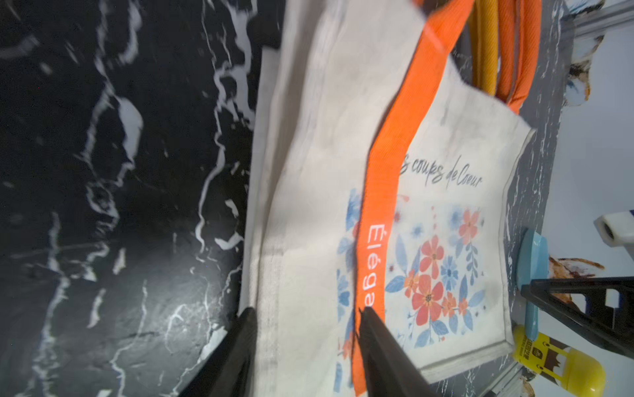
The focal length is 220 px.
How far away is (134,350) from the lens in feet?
0.395

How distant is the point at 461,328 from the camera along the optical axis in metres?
0.258

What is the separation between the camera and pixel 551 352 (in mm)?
424

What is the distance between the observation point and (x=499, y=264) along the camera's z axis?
0.290m

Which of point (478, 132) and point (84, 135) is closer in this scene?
point (84, 135)

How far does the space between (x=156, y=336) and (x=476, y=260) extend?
314 millimetres

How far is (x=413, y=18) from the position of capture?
0.119 metres

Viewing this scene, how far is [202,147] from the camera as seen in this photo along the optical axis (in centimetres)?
12.6

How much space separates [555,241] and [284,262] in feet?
2.364

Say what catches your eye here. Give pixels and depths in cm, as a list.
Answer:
- orange strap (388,172): 15.9 cm

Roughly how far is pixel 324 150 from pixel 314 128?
1.4cm

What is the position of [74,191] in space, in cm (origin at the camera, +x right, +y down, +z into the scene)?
(-10.8, -0.1, 10.1)

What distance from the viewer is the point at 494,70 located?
0.222 meters

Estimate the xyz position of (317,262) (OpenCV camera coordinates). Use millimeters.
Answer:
(5, 42, 143)

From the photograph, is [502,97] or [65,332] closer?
[65,332]

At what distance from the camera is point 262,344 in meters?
0.125

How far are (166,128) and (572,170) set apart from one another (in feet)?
2.585

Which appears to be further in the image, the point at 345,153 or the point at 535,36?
the point at 535,36
